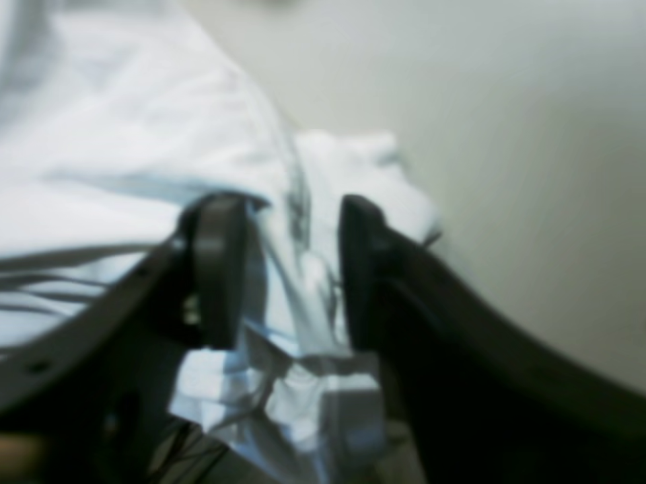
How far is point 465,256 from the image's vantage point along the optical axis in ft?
0.519

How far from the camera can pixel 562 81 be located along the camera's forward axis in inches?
5.36

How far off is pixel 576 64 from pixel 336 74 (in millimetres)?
87

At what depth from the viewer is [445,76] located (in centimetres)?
14.8

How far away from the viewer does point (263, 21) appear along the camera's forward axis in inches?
6.66

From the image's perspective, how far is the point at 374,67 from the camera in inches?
6.17

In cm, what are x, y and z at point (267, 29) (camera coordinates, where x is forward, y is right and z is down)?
(17.0, -2.6, -9.9)

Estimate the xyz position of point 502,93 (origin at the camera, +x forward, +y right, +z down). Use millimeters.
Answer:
(143, 66, -55)

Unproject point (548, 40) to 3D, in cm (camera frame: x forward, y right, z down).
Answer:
(13.5, 7.7, -7.0)

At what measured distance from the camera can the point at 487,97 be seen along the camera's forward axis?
144 millimetres

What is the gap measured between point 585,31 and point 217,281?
5.72 inches

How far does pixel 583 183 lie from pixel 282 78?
5.06 inches

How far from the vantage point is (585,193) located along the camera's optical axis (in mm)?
140

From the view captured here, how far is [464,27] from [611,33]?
0.045 m

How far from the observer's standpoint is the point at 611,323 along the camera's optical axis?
0.144 metres

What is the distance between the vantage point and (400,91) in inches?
6.10

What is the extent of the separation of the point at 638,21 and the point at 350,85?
9.6 cm

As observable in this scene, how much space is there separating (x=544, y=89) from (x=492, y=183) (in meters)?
0.036
